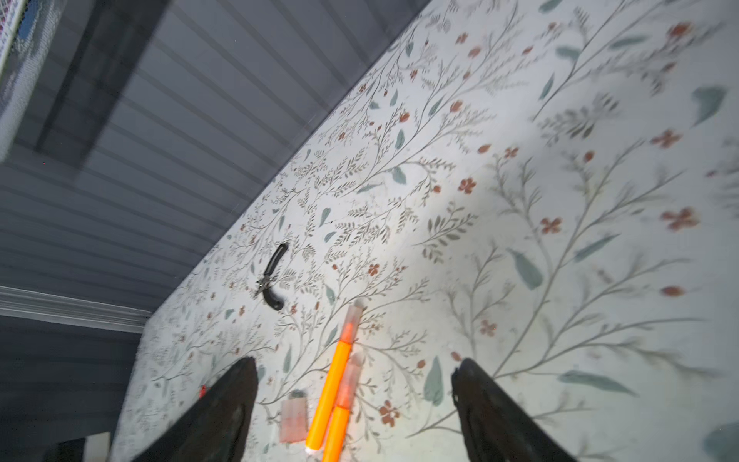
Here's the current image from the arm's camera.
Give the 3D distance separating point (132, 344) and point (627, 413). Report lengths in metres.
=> 1.045 m.
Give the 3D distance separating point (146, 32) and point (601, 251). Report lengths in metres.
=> 0.605 m.
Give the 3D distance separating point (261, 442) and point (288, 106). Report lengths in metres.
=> 0.510 m.
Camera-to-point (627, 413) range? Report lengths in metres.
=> 0.141 m.
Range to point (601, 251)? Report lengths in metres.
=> 0.172 m.
